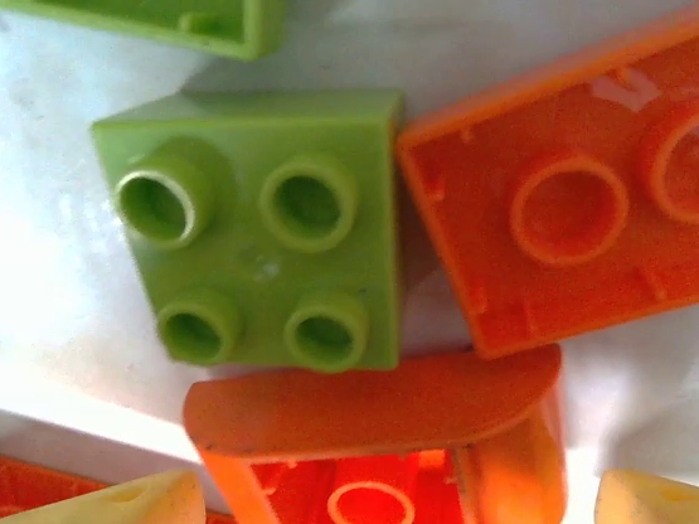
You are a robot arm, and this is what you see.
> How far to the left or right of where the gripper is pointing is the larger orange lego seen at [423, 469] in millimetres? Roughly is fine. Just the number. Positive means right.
+4
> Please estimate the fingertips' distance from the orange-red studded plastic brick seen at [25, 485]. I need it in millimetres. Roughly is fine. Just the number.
86
